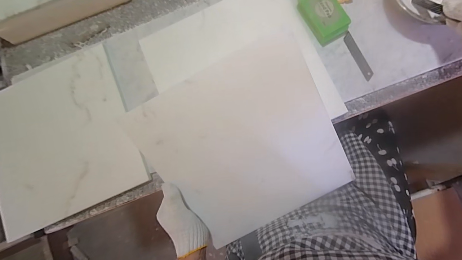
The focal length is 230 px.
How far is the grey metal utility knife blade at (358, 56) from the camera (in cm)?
44.4
